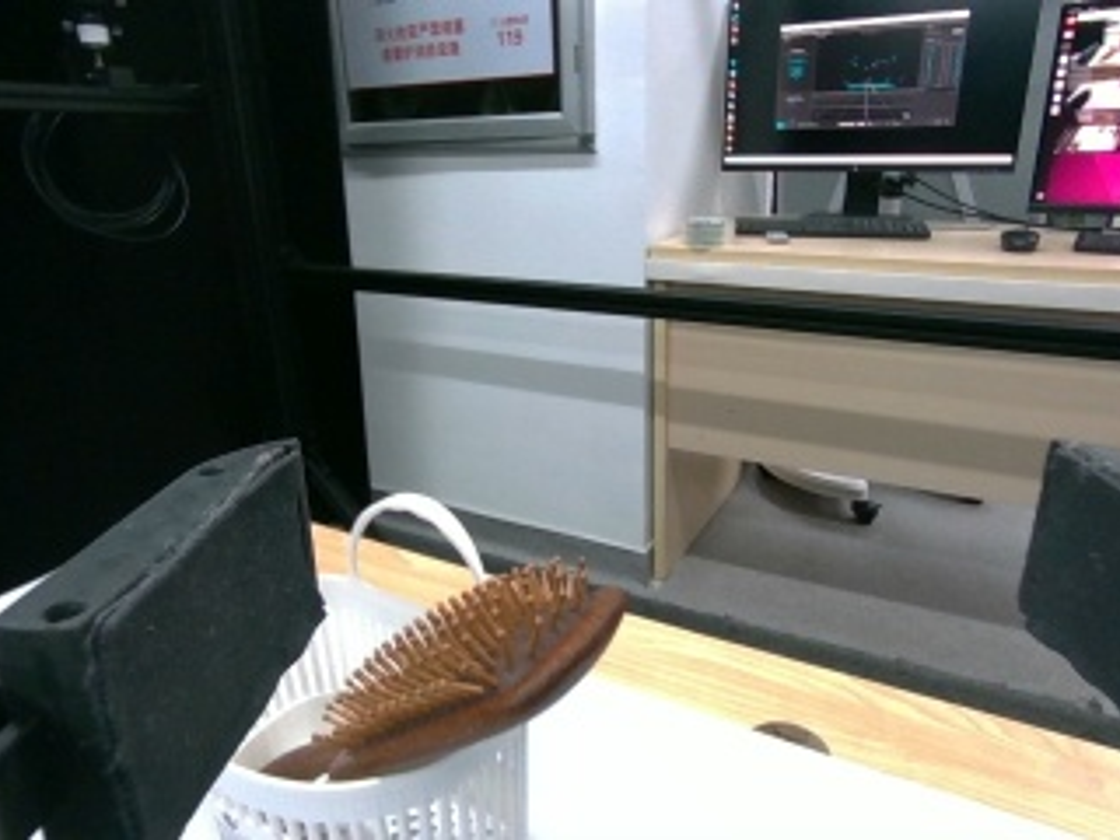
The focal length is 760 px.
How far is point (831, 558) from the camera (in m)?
1.761
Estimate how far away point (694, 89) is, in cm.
155.0
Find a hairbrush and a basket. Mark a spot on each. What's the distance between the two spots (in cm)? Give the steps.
Hairbrush: pixel (491, 656), depth ≈ 24.8 cm
Basket: pixel (456, 796), depth ≈ 29.1 cm
Offset across the image ≈ 7.0 cm
Depth offset = 29.1 - 24.8 = 4.3 cm
Straight-line distance = √(offset across the image² + depth offset²) = √(7.0² + 4.3²) = 8.2 cm
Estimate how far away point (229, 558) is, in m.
0.077
